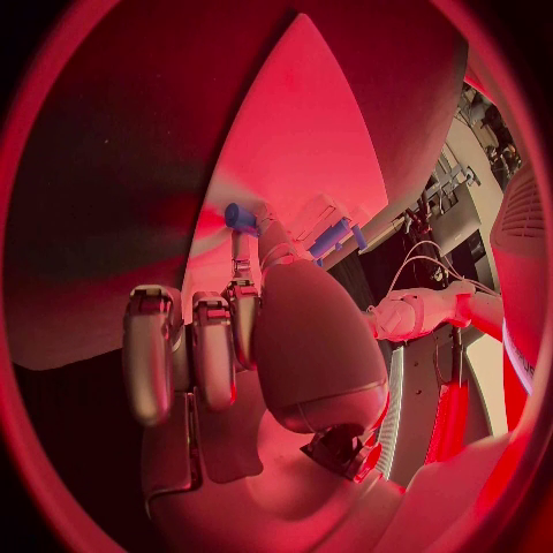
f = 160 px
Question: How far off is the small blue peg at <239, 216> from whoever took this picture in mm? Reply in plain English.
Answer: I'd say 104 mm.

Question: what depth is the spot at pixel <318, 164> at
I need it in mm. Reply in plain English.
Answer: The camera is 105 mm from the spot at pixel <318, 164>.

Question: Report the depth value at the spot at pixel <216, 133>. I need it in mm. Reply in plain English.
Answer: Roughly 60 mm from the viewpoint.

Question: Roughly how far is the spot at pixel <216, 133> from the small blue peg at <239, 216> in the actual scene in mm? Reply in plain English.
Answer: Looks like 49 mm.

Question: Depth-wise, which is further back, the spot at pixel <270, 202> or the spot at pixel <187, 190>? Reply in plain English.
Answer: The spot at pixel <270, 202>.

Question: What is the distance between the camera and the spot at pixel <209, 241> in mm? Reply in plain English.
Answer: About 123 mm from the camera.

